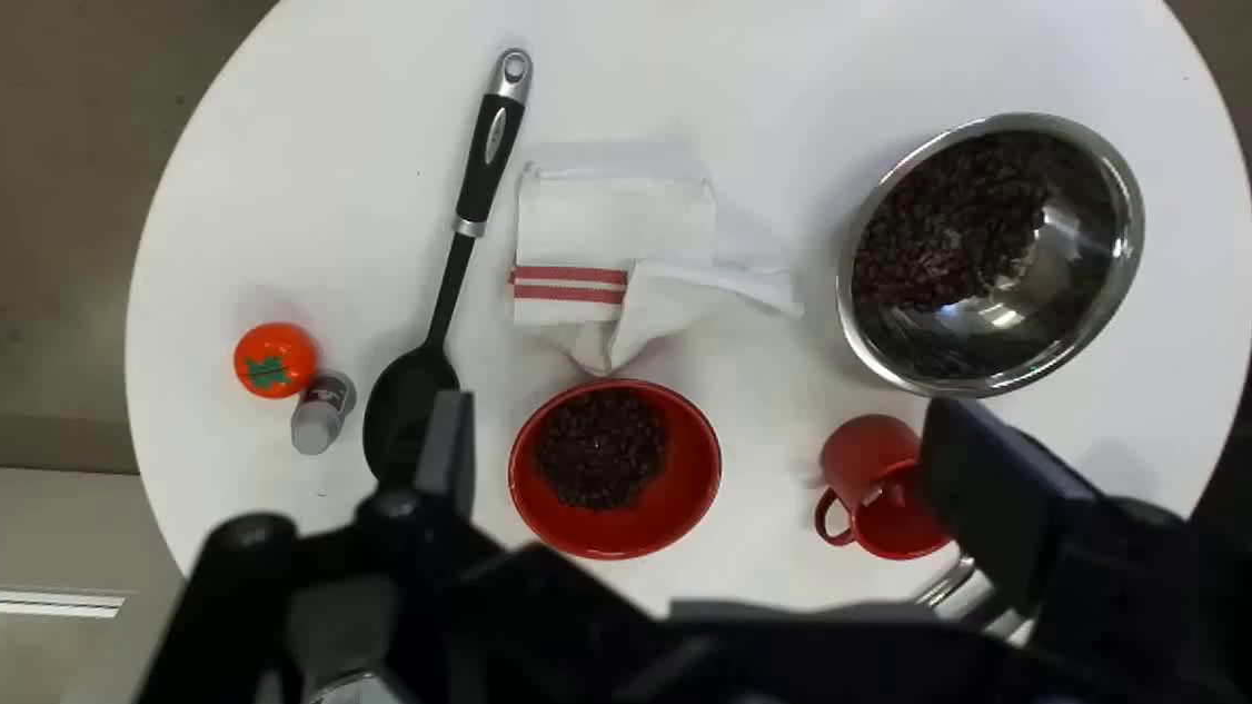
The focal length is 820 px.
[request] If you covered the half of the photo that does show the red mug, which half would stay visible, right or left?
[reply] Left
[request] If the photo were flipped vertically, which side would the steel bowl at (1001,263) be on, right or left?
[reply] Right
